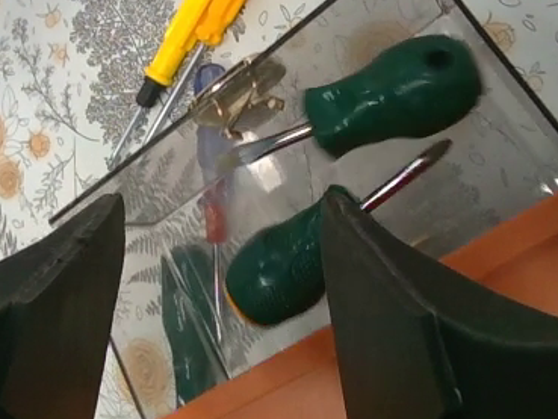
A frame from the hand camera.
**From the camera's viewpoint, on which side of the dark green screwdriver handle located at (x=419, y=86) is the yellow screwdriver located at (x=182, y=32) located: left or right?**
left

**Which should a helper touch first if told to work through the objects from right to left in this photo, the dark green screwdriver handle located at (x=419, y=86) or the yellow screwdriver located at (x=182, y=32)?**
the dark green screwdriver handle

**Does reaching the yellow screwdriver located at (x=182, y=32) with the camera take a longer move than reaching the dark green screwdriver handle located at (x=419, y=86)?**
yes

